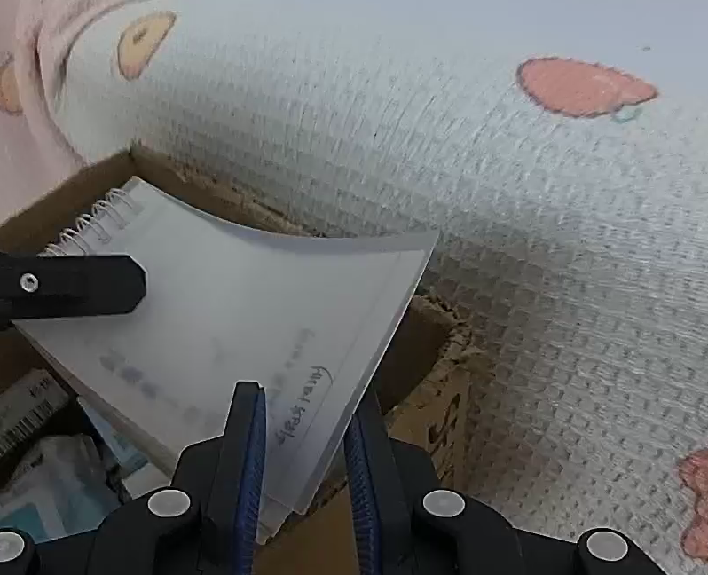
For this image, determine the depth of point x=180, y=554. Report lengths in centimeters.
6.6 centimeters
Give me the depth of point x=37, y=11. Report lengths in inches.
12.9 inches
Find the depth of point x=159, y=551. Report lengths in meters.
0.064 meters
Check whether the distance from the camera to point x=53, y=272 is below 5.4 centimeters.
No
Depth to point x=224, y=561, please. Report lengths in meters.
0.065 meters
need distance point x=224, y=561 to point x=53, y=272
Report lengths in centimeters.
8.4 centimeters
